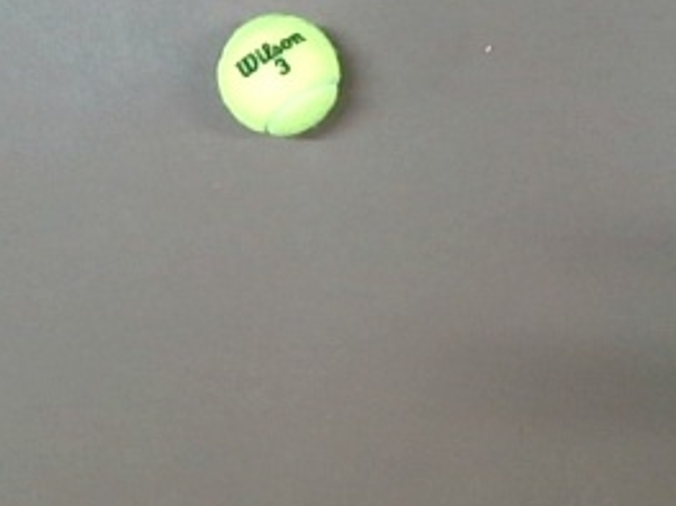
Could you estimate how far the spot at pixel [502, 229] is from the camera in centimeters? Roughly is fine.
~60 cm

In this picture, how far from the camera is the spot at pixel [44, 394] in centimeters? Roughly is fine.
~64 cm

how far away is the spot at pixel [62, 24] from the camera in this shot
Report lengths in centimeters. Roughly is fine.
~61 cm

How far does the spot at pixel [559, 345] lie from the point of view of this shot in centimeters? Roughly is fine.
~61 cm

Is the separation between the spot at pixel [409, 86] and the camera under 100 cm? Return a boolean.
true

Please tell me the depth of the spot at pixel [263, 340] as seen from the camera. Report lengths in centimeters. Roughly is fine.
~63 cm

What distance is the spot at pixel [371, 322] from the camera at in centimeters? Roughly is fine.
~62 cm

